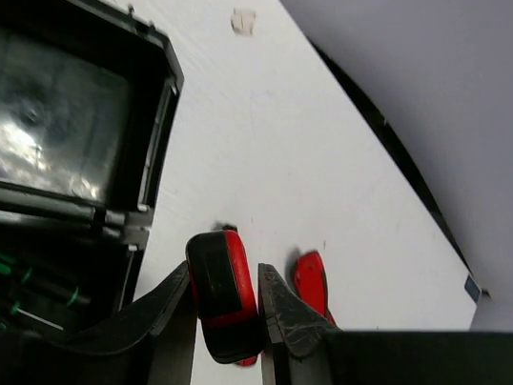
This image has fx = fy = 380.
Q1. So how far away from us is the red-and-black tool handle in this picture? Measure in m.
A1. 0.119 m

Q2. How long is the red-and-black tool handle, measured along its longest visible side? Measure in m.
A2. 0.045 m

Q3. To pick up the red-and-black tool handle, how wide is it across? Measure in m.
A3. 0.019 m

